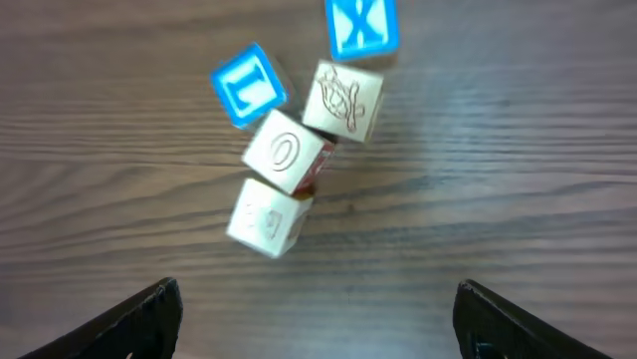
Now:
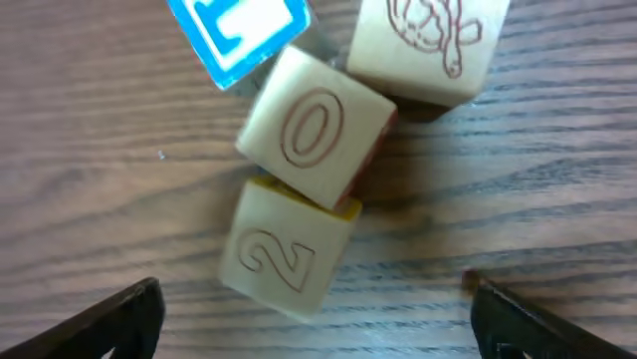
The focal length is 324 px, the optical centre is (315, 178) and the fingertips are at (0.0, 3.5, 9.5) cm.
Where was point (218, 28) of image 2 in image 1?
[238, 96]
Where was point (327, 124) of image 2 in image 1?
[291, 150]
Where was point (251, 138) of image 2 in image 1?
[251, 155]
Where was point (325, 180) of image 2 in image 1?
[289, 179]
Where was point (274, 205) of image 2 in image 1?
[261, 192]
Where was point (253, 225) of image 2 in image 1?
[249, 202]
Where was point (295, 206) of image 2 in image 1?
[273, 193]
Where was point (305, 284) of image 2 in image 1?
[275, 234]
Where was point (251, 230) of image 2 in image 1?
[247, 205]
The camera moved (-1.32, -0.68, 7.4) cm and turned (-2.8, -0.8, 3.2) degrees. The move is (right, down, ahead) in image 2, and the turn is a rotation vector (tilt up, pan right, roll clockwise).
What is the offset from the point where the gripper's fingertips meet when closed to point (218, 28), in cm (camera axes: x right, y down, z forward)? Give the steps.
Match in image 1: (238, 96)
Lens distortion: small
Corrected for the turn = (238, 96) rotated by (2.8, 0.8, -3.2) degrees = (237, 84)
Disparity in y = 84 - 28 = 56 px
Pixels from centre = 84 - 178 = -94 px
Depth = (focal length × move down - pixels from centre × move ahead) / disparity = (324 × (-0.68) - (-94) × 7.4) / 56 = (-220.32 - (-695.6)) / 56 = 475.28 / 56 = 8.5 cm
Right of the camera = (x - centre x) × depth / focal length = (218 - 315) × 8.5 / 324 = -2.5 cm
Down from the camera = (y - centre y) × depth / focal length = (28 - 178) × 8.5 / 324 = -3.9 cm
From the fingertips = (right, down, depth) - fingertips = (-2.5, -3.9, 8.5) - (0.0, 3.5, 9.5) = (-2.5, -7.4, -1.0) cm
Between the fingers? no
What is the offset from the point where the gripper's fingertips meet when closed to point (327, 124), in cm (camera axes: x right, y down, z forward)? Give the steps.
Match in image 1: (291, 150)
Lens distortion: small
Corrected for the turn = (291, 150) rotated by (2.8, 0.8, -3.2) degrees = (293, 135)
Disparity in x = 293 - 327 = -34 px
Pixels from centre = 293 - 315 = -22 px
Depth = (focal length × move right - pixels from centre × move ahead) / disparity = (324 × (-1.32) - (-22) × 7.4) / (-34) = (-427.68 - (-162.8)) / (-34) = -264.88 / (-34) = 7.8 cm
Right of the camera = (x - centre x) × depth / focal length = (327 - 315) × 7.8 / 324 = 0.3 cm
Down from the camera = (y - centre y) × depth / focal length = (124 - 178) × 7.8 / 324 = -1.3 cm
From the fingertips = (right, down, depth) - fingertips = (0.3, -1.3, 7.8) - (0.0, 3.5, 9.5) = (0.3, -4.8, -1.7) cm
Between the fingers? no
